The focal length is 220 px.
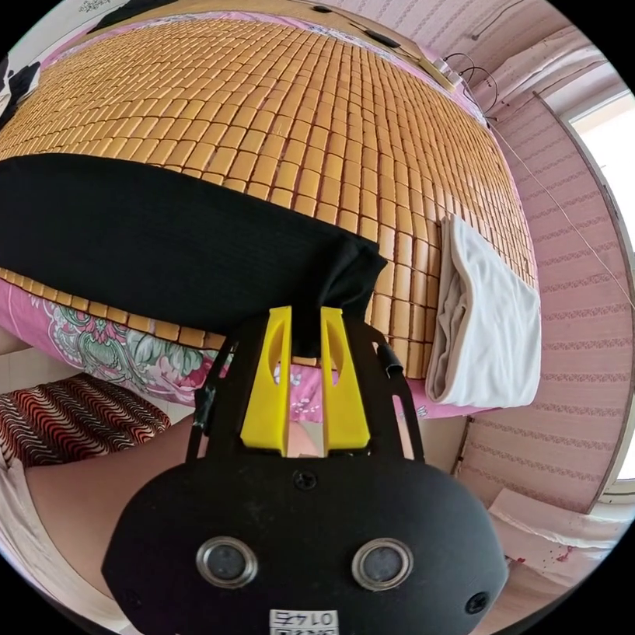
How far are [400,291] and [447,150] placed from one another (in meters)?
0.357

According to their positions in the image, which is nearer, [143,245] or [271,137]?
[143,245]

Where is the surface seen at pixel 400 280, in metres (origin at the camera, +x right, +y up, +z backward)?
(0.089, 0.038, -0.221)

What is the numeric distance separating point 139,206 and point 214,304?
112 millimetres

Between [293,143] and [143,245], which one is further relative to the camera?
[293,143]

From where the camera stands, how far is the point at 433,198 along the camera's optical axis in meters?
0.258

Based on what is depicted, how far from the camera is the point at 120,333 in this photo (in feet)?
0.454

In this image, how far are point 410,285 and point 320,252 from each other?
0.366ft

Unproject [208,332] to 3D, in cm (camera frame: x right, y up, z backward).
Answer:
(-8.7, -1.2, -16.0)

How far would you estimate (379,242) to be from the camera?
8.56 inches

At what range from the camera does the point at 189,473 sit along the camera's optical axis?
4.3 centimetres

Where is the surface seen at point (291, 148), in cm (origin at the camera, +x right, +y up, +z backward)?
(-2.7, 18.7, -19.6)

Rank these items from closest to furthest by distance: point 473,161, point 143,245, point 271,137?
point 143,245 < point 271,137 < point 473,161

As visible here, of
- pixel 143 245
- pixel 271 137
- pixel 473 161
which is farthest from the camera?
pixel 473 161

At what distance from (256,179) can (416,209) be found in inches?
7.77

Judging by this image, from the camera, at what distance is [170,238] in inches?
5.56

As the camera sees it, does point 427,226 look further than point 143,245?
Yes

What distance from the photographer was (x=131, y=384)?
0.520 feet

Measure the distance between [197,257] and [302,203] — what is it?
0.112 m

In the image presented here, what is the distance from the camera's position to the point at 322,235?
0.601ft

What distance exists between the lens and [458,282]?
0.760 feet

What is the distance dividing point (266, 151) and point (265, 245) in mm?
120

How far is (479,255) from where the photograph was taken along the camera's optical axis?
23.7cm
